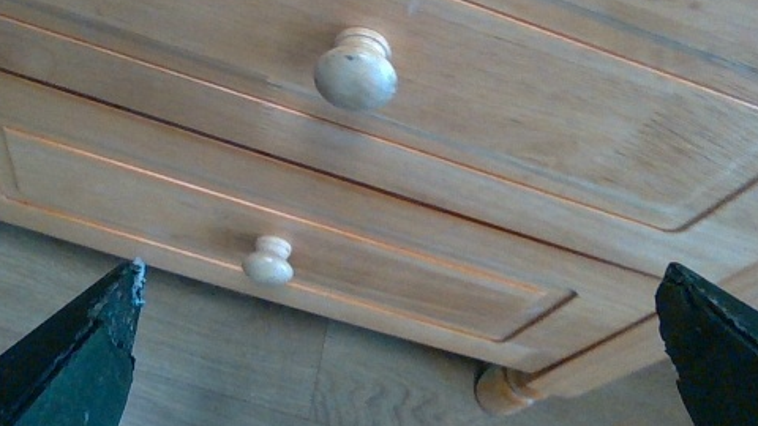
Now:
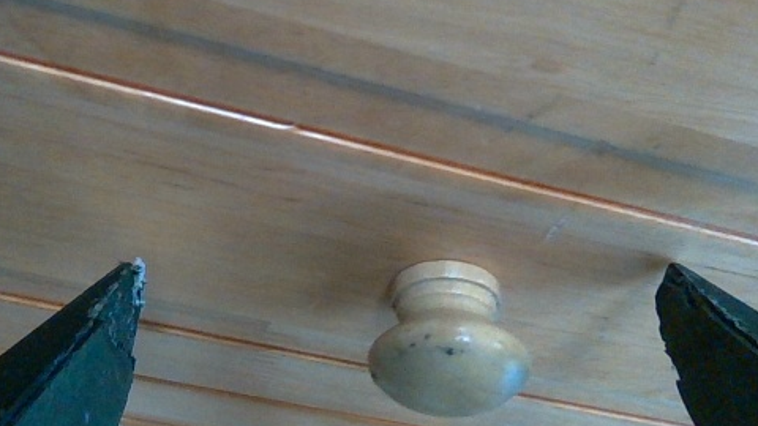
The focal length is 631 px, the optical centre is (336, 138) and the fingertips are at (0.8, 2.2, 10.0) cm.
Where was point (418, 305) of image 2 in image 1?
[341, 43]
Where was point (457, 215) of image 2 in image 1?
out of view
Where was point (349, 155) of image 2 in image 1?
out of view
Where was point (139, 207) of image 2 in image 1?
out of view
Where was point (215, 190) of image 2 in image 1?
out of view
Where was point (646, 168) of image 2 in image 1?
out of view
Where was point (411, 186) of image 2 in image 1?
out of view
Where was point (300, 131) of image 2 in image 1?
out of view
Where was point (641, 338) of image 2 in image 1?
[473, 94]
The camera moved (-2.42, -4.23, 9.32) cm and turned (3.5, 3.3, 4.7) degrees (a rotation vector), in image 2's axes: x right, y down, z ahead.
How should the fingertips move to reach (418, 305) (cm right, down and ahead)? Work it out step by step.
Match in image 1: (341, 43)
Lens distortion: small
With the camera's turn undone = (341, 43) rotated by (-3.5, -3.3, -4.7) degrees = (299, 83)
Shift in y = 83 - 305 = -222 px
Pixels from centre = 83 - 138 = -55 px
Depth = (focal length × move down - pixels from centre × move ahead) / shift = (631 × (-4.23) - (-55) × 9.32) / (-222) = (-2669.13 - (-512.6)) / (-222) = -2156.53 / (-222) = 9.7 cm
Right of the camera = (x - centre x) × depth / focal length = (418 - 336) × 9.7 / 631 = 1.3 cm
Down from the camera = (y - centre y) × depth / focal length = (305 - 138) × 9.7 / 631 = 2.6 cm
From the fingertips = (right, down, depth) - fingertips = (1.3, 2.6, 9.7) - (0.8, 2.2, 10.0) = (0.5, 0.4, -0.3) cm
Would closing now pinch that exact spot? yes
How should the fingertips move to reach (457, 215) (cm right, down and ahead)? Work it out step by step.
Match in image 1: out of view, so can't triangulate
Depth ≈ 9.4 cm
Right of the camera = (x - centre x) × depth / focal length = (457 - 336) × 9.4 / 631 = 1.8 cm
Down from the camera = (y - centre y) × depth / focal length = (215 - 138) × 9.4 / 631 = 1.1 cm
From the fingertips = (right, down, depth) - fingertips = (1.8, 1.1, 9.4) - (0.8, 2.2, 10.0) = (1.0, -1.1, -0.6) cm
Would closing now pinch that exact spot? maybe
